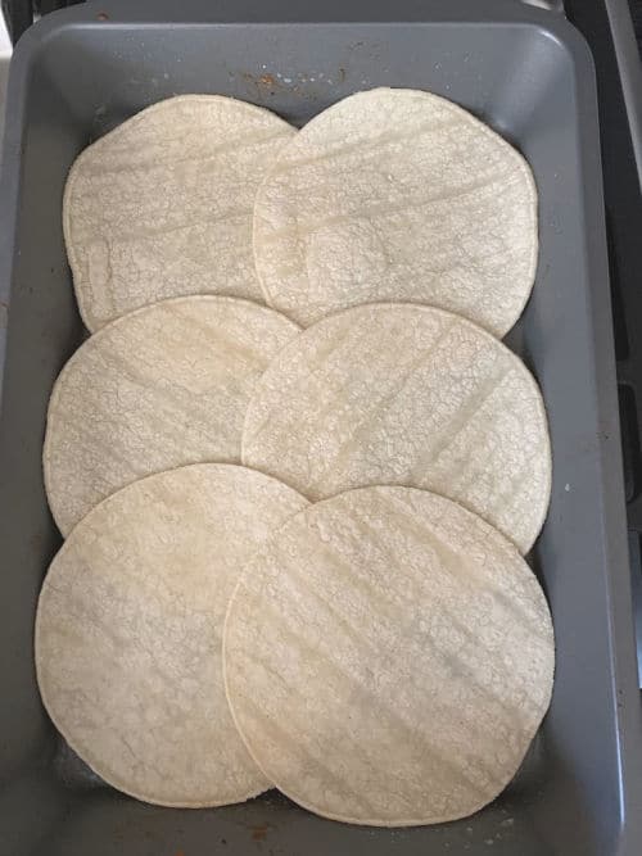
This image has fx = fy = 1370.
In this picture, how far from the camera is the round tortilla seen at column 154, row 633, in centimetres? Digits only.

60.9

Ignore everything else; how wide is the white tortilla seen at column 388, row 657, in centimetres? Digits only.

14.9

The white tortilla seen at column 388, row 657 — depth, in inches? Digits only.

23.9

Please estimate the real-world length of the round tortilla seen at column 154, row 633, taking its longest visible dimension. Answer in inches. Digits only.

5.8

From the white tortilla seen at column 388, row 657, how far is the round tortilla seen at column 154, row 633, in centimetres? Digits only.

10.4

